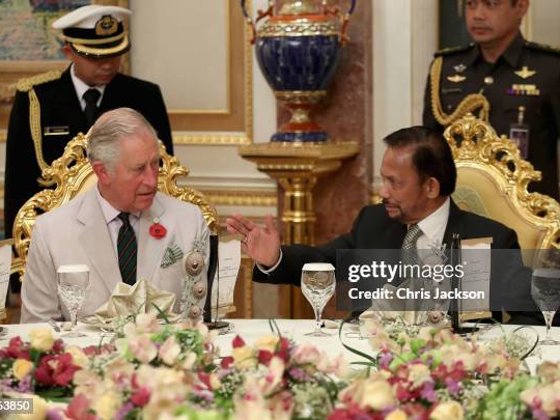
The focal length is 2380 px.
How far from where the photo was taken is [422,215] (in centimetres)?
675

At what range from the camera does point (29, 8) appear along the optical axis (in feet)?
37.4

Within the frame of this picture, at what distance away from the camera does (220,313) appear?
5773mm

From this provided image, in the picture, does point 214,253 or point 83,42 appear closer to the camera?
point 214,253

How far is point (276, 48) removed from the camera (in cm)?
974

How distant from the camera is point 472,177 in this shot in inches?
290

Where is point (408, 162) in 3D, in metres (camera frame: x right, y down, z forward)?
(0.36, -0.13, 6.73)

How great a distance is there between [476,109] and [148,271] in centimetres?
271

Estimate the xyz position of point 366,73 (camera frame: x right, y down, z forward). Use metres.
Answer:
(0.37, -0.59, 10.25)

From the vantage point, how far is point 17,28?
11.5 metres

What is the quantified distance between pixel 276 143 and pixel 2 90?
2.08 m

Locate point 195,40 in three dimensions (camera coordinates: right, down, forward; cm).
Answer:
(-39, -79, 1111)

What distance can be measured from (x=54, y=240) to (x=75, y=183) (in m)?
0.85

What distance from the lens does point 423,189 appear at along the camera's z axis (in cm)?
672

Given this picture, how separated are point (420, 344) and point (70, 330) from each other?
1.77 metres

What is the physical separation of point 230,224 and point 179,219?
0.59 m

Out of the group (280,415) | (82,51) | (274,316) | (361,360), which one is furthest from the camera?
(274,316)

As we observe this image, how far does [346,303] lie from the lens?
5.34m

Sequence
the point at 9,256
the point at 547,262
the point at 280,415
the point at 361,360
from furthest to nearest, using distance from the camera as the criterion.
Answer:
the point at 547,262, the point at 9,256, the point at 361,360, the point at 280,415

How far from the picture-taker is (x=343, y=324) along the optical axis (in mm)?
5633

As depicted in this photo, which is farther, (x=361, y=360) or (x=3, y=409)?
(x=361, y=360)

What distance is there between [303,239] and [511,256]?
163 inches

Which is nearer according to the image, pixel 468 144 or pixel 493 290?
pixel 493 290
